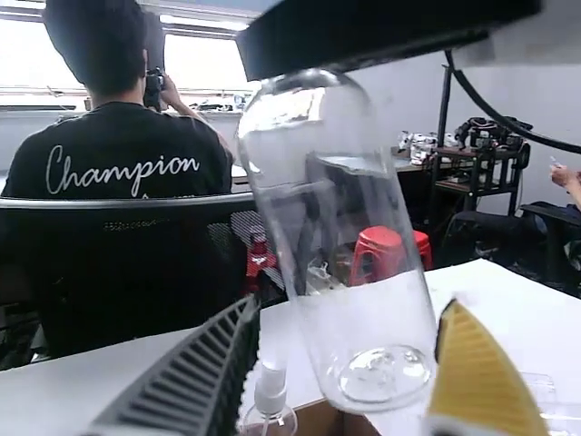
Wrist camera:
the spot at (226, 117) range from camera - 83 inches
the spot at (157, 350) range from camera - 20 inches
straight-line distance the spot at (92, 226) to the spot at (3, 127) - 64 inches
closer one (the spot at (92, 226), the spot at (3, 127)) - the spot at (92, 226)
straight-line distance the spot at (157, 350) to the spot at (54, 239) - 8 inches
estimated depth of the spot at (251, 331) - 5 inches
